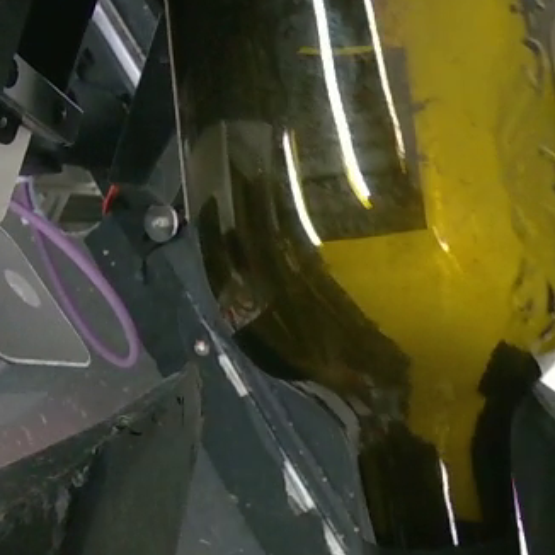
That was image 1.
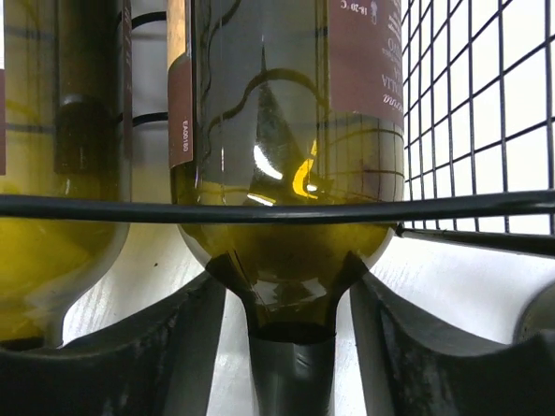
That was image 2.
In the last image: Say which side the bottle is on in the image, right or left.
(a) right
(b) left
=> (b)
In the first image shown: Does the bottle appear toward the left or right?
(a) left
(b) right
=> (b)
